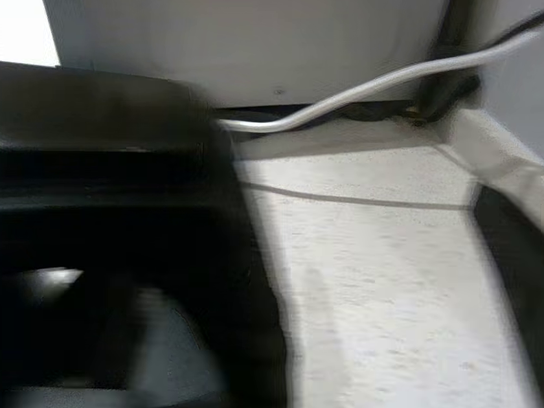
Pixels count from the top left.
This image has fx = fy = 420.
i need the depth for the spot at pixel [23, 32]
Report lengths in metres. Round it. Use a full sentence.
In this image, the depth of the spot at pixel [23, 32] is roughly 0.54 m.
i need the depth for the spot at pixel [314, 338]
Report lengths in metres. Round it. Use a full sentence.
In this image, the depth of the spot at pixel [314, 338] is roughly 0.25 m.
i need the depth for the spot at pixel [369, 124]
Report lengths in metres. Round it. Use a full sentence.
In this image, the depth of the spot at pixel [369, 124] is roughly 0.46 m.
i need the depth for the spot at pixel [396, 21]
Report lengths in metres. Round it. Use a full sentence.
In this image, the depth of the spot at pixel [396, 21] is roughly 0.38 m.
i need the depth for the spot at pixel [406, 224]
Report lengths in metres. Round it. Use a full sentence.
In this image, the depth of the spot at pixel [406, 224] is roughly 0.34 m.
